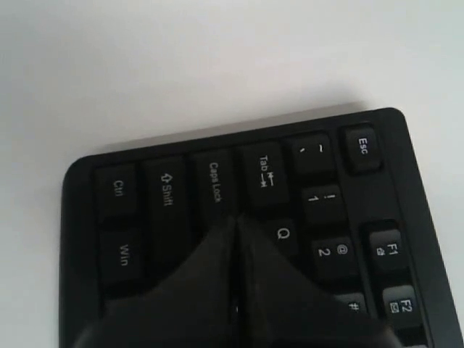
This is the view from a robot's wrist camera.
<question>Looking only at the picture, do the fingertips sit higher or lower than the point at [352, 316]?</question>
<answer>higher</answer>
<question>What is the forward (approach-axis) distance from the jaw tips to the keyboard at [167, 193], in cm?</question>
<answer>2.4 centimetres</answer>
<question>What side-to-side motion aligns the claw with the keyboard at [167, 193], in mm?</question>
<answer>left 26 millimetres</answer>
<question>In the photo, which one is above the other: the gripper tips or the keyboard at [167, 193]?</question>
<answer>the keyboard at [167, 193]</answer>
